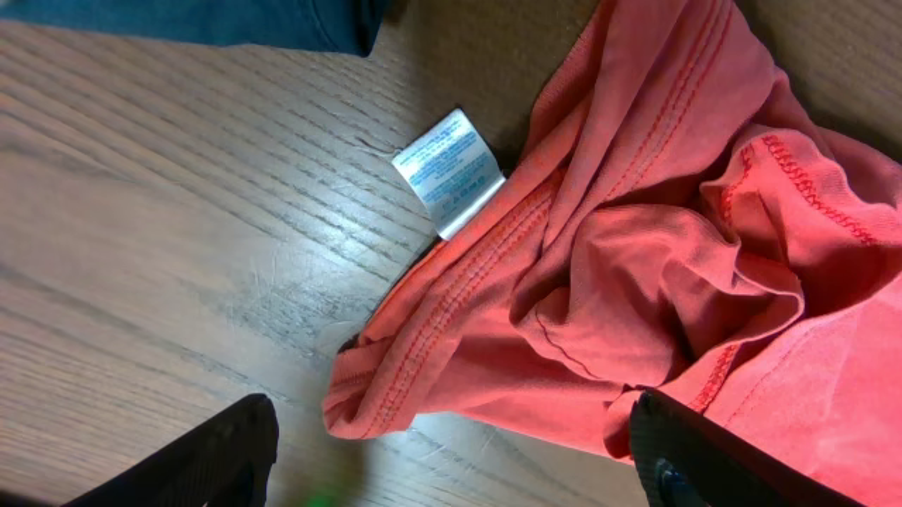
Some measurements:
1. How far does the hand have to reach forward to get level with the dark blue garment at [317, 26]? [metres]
0.066 m
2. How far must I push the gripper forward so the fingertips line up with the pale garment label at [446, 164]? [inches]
3.8 in
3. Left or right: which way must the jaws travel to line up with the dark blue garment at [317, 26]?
left
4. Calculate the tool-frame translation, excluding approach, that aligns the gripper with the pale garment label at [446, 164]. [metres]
0.003 m left; 0.027 m up
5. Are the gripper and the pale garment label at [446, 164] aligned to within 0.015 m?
no
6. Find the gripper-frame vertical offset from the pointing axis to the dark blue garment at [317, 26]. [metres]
0.073 m up
